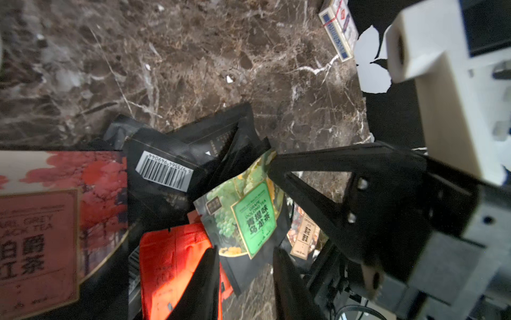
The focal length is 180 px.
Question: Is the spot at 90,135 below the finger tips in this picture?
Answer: no

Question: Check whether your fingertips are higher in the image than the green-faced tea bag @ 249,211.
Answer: no

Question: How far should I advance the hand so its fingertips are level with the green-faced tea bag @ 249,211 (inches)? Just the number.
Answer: 1.7

